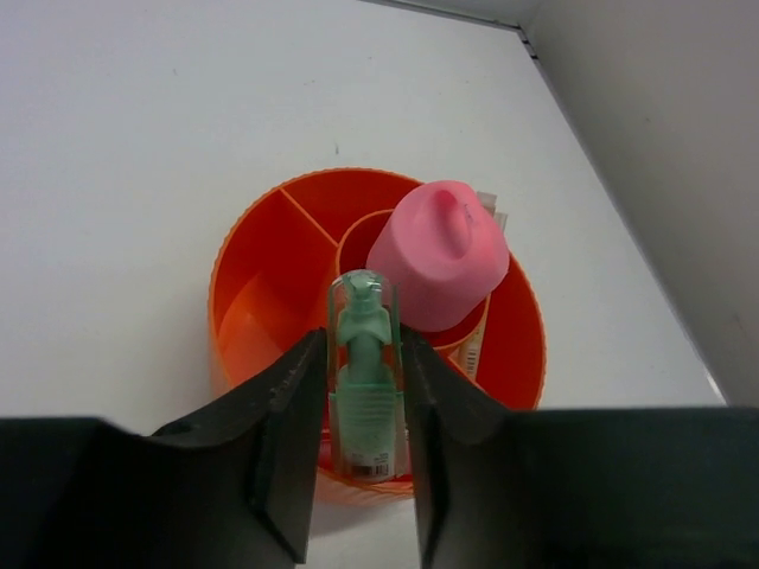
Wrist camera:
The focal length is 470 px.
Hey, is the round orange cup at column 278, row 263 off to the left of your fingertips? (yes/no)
yes
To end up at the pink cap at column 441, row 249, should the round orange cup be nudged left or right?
right
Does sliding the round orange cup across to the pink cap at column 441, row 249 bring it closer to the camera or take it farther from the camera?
closer
